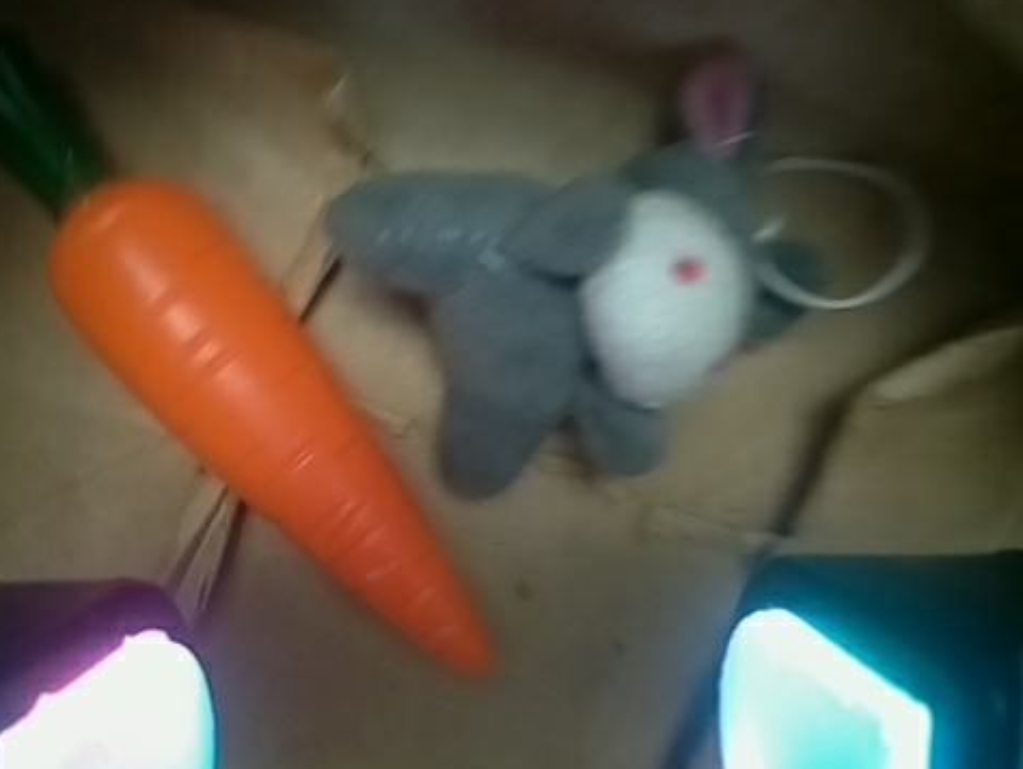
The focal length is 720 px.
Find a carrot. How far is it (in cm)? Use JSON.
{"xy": [251, 407], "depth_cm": 10.6}
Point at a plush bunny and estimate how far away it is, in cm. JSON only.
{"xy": [590, 303], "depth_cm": 10.1}
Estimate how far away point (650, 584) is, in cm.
14.1
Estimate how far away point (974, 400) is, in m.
0.134
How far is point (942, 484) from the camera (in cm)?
13.6
